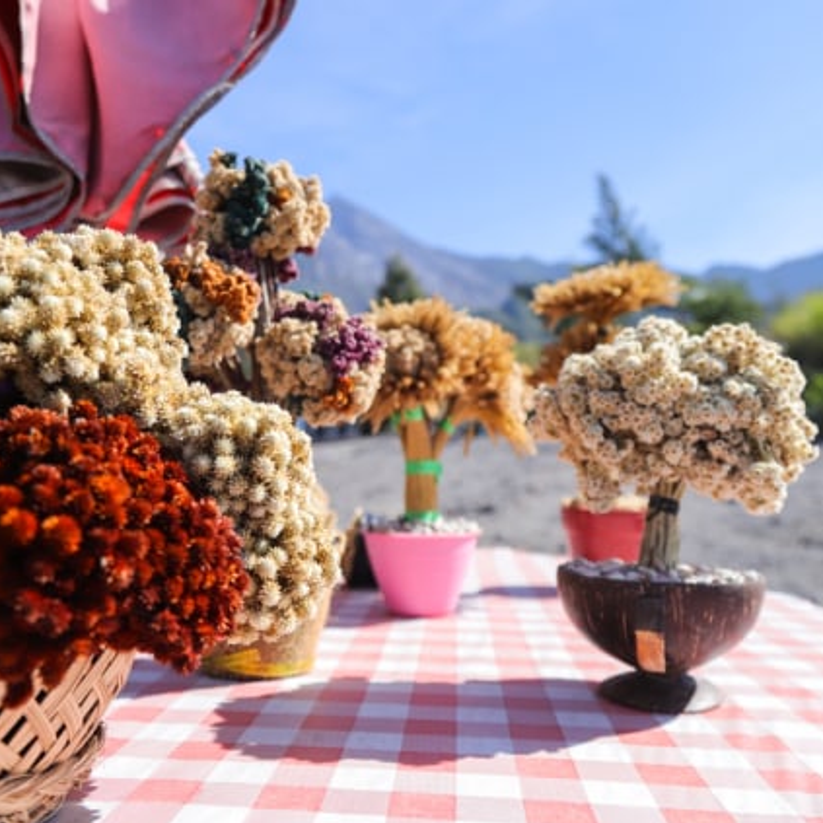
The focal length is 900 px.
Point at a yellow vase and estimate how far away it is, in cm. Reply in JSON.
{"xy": [269, 652], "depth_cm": 61.0}
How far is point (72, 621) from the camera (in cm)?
33.4
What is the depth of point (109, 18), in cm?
64.5
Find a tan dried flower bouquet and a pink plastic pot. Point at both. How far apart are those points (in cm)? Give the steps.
Tan dried flower bouquet: pixel (584, 331), depth ≈ 87.7 cm
Pink plastic pot: pixel (421, 571), depth ≈ 76.6 cm
Gap across the image ≈ 27.0 cm
Depth gap = 87.7 - 76.6 = 11.1 cm
Straight-line distance = √(gap across the image² + depth gap²) = √(27.0² + 11.1²) = 29.2 cm
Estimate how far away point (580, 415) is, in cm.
55.6
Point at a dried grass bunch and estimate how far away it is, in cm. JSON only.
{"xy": [444, 388], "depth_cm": 75.7}
